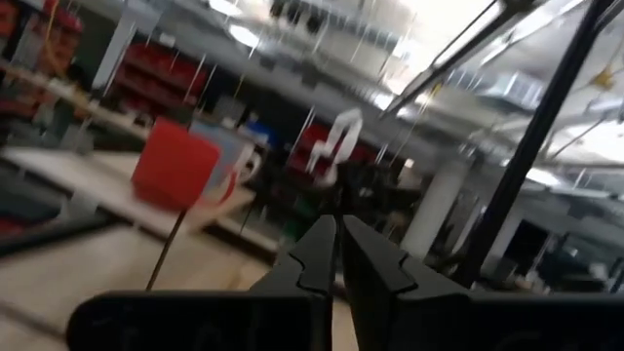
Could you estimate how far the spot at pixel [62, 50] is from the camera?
3.33 m

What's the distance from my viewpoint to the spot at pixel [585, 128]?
3.57 m

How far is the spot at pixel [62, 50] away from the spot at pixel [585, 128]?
5.84 m

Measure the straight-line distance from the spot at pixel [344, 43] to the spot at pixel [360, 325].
4.56 m

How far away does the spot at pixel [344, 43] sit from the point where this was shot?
4.22 m

